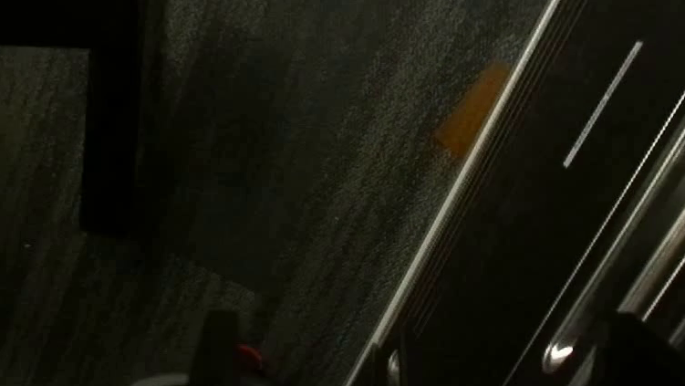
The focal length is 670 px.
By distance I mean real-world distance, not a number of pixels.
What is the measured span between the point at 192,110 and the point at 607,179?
653 millimetres

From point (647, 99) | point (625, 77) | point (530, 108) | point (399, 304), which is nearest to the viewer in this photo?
point (647, 99)

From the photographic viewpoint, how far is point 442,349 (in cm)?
56.7

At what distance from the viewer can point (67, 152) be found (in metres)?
0.979

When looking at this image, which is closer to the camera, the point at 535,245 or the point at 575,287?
the point at 575,287

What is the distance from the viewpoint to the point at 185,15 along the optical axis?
92.2 centimetres

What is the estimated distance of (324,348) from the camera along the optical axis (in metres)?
1.021

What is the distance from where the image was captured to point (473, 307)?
0.550 meters

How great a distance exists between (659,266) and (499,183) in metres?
0.344

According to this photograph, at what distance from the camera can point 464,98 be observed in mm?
931

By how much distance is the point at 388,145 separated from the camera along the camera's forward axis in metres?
0.948

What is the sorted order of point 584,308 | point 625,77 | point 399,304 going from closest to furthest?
point 584,308
point 625,77
point 399,304

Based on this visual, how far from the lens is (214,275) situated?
1004 millimetres

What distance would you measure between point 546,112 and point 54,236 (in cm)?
74.8

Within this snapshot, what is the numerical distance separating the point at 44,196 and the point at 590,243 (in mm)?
845

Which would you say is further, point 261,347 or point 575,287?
point 261,347

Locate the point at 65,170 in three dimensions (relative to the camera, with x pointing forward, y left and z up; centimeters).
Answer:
(98.5, 41.7, 3.5)

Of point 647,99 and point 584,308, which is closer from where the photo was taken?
point 584,308

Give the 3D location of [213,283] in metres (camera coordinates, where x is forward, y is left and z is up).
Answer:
(1.008, 0.198, -0.139)

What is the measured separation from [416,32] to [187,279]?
490mm

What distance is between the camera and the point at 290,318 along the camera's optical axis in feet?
3.326

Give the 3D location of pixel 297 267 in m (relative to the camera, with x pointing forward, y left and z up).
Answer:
(0.995, 0.068, -0.113)

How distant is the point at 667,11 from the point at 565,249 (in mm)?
186
